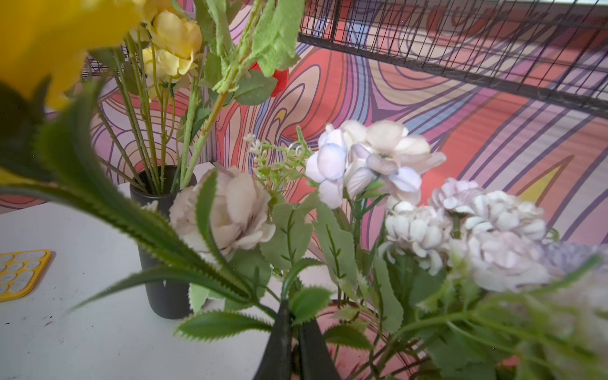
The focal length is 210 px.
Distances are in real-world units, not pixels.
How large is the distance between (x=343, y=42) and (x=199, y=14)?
235 mm

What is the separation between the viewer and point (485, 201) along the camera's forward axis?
120mm

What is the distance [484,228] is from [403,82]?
28.1cm

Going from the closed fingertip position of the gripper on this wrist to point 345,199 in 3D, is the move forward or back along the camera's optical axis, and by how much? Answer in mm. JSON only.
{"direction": "forward", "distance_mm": 45}

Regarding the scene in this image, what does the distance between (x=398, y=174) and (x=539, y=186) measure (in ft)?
0.90

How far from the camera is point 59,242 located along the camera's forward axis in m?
0.41

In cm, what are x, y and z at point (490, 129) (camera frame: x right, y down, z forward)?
(25.1, -7.2, 27.1)

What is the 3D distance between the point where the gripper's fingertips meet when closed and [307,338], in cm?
2.5

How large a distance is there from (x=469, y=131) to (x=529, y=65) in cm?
7.9

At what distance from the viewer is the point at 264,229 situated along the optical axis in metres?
0.12

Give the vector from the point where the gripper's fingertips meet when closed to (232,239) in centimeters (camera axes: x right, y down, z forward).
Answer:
(-3.3, -2.6, 1.7)

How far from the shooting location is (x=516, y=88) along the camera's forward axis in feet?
0.78

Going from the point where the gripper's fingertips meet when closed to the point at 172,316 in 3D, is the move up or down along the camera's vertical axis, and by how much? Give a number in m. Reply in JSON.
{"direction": "down", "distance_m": 0.134}

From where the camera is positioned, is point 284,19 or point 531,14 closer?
point 284,19

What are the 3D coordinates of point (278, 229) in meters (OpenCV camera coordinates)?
(-0.009, 0.023, 0.132)

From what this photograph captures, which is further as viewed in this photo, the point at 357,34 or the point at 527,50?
the point at 357,34

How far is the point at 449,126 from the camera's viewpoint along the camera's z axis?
299 millimetres

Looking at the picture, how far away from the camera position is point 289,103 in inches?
19.21

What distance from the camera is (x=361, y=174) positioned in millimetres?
120

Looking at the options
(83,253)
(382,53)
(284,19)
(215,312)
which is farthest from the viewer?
(83,253)

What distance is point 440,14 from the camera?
0.27 meters

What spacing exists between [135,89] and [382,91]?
351 mm

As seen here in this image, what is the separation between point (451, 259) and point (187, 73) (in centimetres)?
29.7

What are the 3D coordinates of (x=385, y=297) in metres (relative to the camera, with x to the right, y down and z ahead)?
(0.050, 0.055, 0.116)

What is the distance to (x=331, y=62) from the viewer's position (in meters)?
0.40

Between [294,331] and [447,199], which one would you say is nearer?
[294,331]

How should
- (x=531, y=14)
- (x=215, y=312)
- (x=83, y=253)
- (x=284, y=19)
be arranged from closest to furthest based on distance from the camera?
1. (x=215, y=312)
2. (x=284, y=19)
3. (x=531, y=14)
4. (x=83, y=253)
